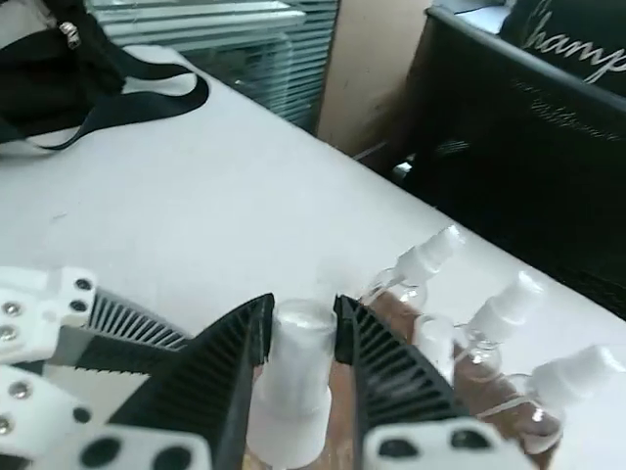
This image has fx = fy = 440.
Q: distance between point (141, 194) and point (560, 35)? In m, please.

Around 0.627 m

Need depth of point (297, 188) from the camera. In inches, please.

Around 21.9 in

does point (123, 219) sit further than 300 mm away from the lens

Yes

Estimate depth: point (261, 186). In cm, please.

Around 54.2 cm

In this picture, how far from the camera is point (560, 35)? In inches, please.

Around 25.7 in

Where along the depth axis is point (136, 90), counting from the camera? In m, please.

Around 0.619 m

